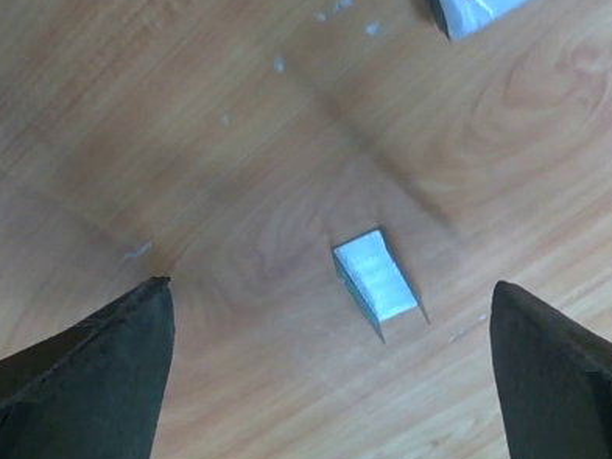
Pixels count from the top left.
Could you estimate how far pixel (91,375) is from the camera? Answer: 9.9cm
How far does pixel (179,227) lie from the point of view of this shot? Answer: 14.5cm
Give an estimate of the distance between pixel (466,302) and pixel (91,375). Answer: 10.3cm
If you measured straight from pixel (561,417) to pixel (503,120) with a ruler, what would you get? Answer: 6.4cm
